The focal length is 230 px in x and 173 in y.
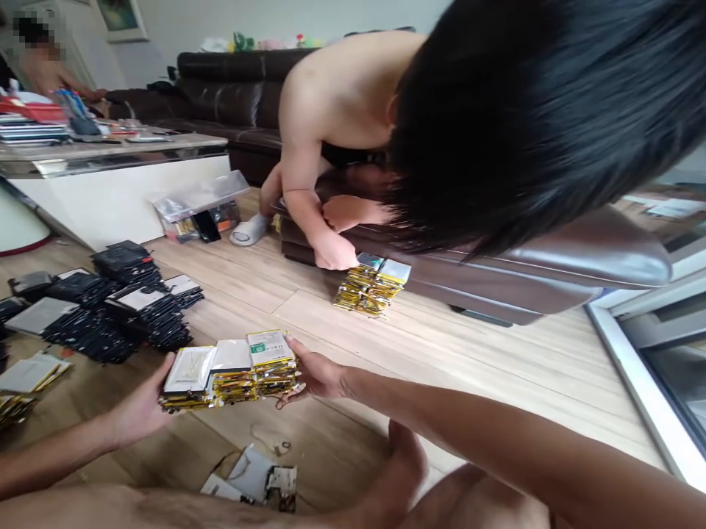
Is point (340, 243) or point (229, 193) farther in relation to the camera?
point (229, 193)

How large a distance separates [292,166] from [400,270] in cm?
40.0

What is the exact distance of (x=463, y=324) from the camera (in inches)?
29.06

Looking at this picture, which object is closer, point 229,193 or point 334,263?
point 334,263

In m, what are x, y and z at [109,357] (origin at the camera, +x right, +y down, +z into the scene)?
(-0.499, 0.257, 0.374)

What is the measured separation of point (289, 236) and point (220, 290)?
308 millimetres

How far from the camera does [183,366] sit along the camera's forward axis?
31.0 centimetres

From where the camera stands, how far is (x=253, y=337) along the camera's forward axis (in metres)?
0.38

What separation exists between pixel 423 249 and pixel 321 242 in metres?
0.20

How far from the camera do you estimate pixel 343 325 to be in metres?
0.63

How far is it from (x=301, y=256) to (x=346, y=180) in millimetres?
332

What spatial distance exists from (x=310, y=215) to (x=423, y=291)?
1.604 feet

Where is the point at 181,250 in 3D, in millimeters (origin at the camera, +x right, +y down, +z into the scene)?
(-649, -72, 757)

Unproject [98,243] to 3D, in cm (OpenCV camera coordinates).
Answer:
(-79.6, -8.8, 56.6)

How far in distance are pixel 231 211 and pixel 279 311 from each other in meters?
0.64

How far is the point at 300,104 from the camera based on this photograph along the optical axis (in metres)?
0.36

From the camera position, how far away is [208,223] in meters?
0.80

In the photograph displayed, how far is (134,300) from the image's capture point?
31.8 cm

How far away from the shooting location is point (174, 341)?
42.6cm

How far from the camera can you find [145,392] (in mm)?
275
